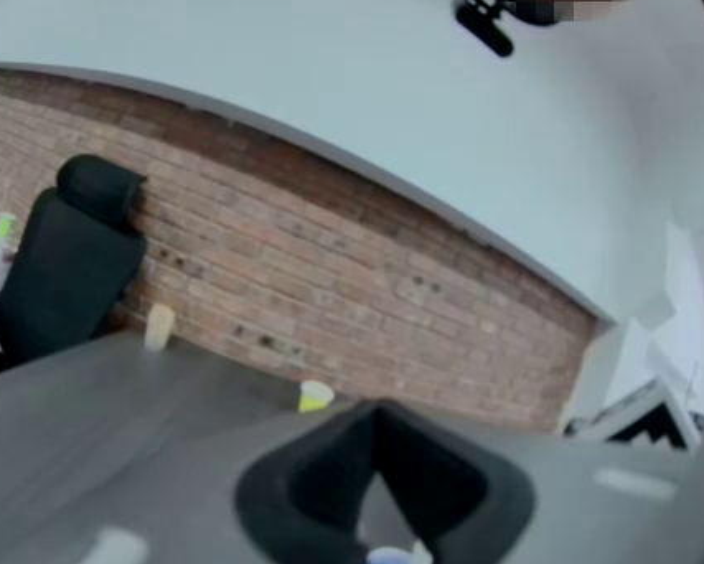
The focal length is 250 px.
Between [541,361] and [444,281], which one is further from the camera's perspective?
[541,361]

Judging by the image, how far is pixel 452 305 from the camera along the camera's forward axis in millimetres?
802

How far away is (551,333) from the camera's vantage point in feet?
2.94

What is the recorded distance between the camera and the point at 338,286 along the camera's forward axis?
0.74 meters

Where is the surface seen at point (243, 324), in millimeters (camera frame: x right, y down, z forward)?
(-315, 122, 693)

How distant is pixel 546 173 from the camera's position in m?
0.71

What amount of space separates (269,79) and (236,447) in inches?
33.31

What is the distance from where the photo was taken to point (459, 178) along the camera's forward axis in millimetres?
645

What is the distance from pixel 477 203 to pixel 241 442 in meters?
0.81

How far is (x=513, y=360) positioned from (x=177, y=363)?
1.12 metres

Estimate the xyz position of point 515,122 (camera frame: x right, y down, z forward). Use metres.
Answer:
(0.569, -0.567, 0.682)

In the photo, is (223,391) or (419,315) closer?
(223,391)

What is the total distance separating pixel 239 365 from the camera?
666mm

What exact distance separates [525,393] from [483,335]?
391 millimetres

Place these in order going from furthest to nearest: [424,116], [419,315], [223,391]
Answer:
[419,315] > [424,116] > [223,391]

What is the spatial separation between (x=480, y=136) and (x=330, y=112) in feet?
1.54

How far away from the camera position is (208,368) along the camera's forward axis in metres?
0.57

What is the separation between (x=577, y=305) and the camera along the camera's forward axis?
92.3 cm

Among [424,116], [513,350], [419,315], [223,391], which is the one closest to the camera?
[223,391]

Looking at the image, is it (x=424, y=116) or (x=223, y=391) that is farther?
(x=424, y=116)

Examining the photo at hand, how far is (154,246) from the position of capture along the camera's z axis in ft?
2.11

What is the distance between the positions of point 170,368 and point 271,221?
0.46 m

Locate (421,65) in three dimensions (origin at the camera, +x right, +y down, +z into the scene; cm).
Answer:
(20.7, -68.9, 61.7)
